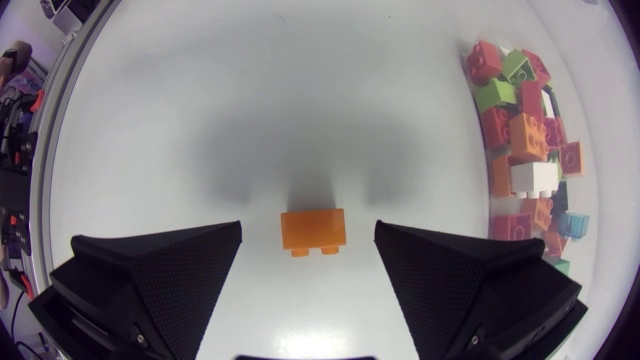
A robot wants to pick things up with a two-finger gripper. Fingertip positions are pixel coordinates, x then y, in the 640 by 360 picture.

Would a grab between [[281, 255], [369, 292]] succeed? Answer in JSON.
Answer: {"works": false, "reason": "slips"}

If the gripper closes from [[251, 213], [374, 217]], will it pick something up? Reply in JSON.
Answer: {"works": true}

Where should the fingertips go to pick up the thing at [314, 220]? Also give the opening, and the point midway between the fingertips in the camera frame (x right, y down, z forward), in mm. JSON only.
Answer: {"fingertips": [[311, 192], [314, 268]], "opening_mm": 46, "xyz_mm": [1, 37, 132]}

